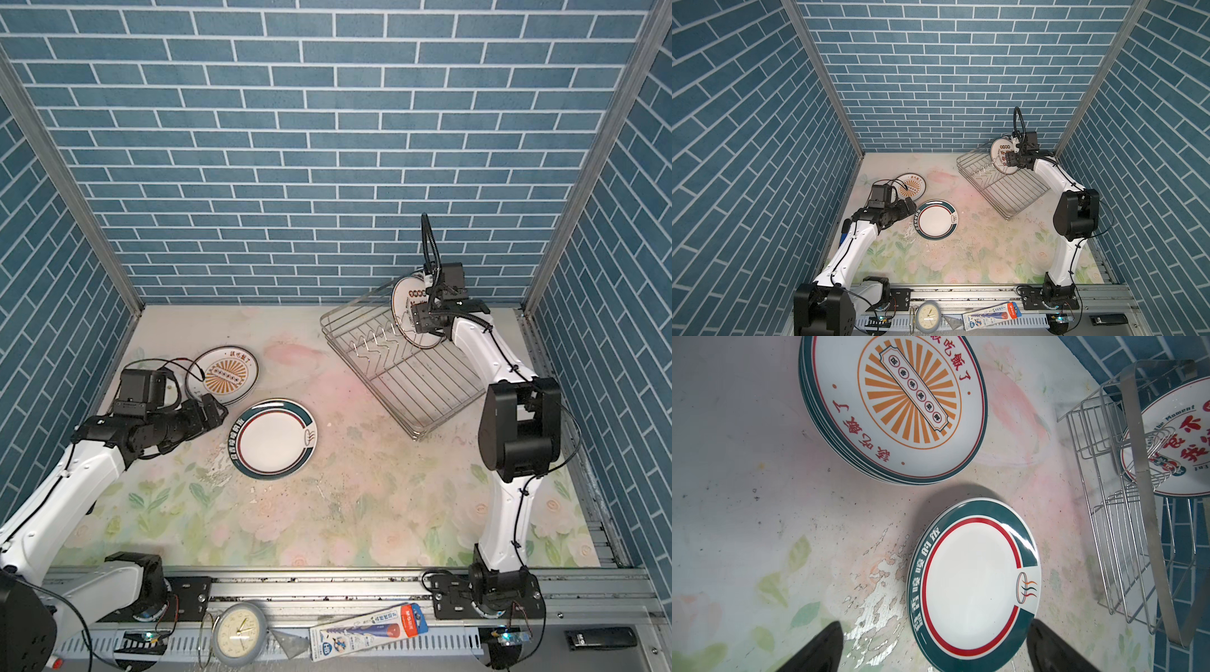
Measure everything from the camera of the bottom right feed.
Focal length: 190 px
- L/R of the green-rimmed plate located at column 972, row 583 w.r.t. gripper: right
- fingers to the green-rimmed plate located at column 972, row 583 forward along the approach axis: 13.2 centimeters
